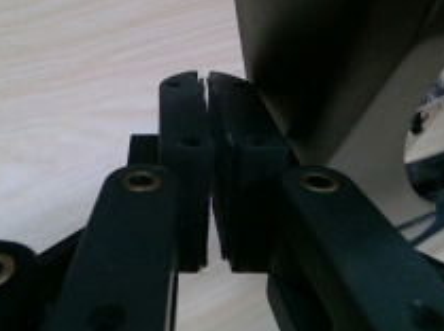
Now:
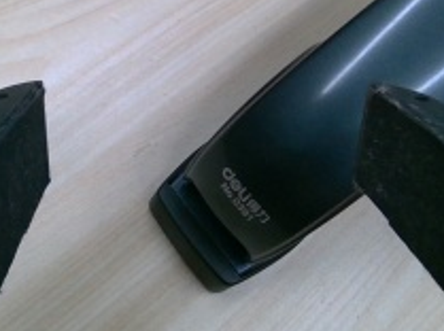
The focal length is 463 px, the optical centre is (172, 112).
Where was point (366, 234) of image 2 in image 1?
hidden
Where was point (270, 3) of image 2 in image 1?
hidden
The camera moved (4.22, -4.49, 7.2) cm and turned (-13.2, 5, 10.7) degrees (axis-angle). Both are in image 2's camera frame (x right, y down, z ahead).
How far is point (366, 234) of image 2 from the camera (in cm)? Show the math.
Same point in image 1: hidden, so can't triangulate
Depth by eye ≈ 19.8 cm
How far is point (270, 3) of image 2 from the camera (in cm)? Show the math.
Same point in image 1: hidden, so can't triangulate
Depth by eye ≈ 24.7 cm
